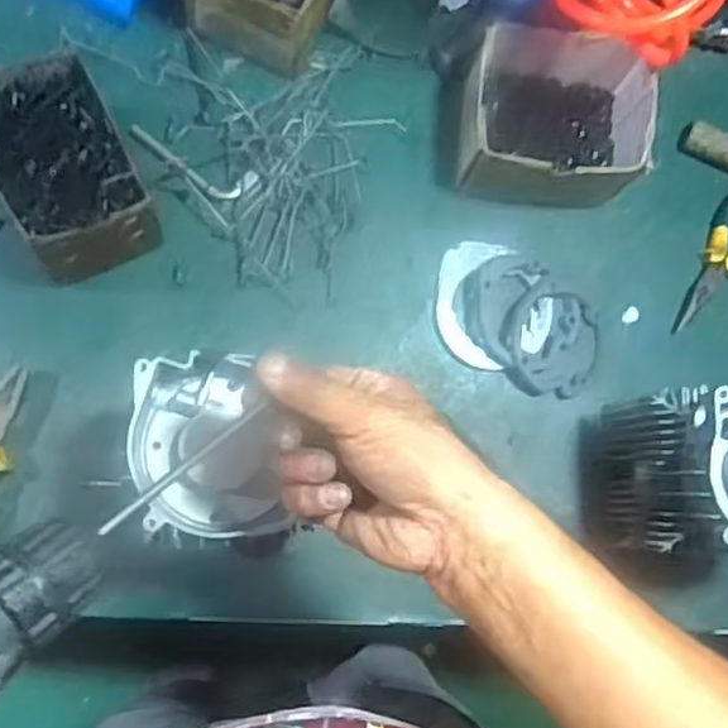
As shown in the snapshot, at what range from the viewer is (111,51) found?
0.76 meters

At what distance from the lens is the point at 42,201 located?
2.112 ft

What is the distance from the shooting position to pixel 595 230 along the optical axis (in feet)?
2.50

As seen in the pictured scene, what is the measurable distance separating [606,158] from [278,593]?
0.48m

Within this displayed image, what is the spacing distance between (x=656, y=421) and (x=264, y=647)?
863 millimetres

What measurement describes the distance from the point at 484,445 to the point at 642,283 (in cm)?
20.9

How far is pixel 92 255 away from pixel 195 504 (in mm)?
236

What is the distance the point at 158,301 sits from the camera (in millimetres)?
726

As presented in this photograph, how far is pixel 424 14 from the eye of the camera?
77.4cm

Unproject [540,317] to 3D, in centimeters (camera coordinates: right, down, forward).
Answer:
(16.1, -3.7, 74.5)

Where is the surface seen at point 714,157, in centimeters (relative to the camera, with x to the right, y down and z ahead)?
(32.3, -18.4, 76.9)

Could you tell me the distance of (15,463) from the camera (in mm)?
698

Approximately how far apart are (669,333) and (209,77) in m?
0.47

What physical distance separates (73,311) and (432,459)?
17.19 inches

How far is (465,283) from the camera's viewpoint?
74.8 cm

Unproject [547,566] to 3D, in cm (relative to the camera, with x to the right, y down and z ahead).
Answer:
(8.6, 9.6, 37.1)

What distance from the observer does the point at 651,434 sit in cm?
60.4

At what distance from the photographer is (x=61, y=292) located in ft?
2.33
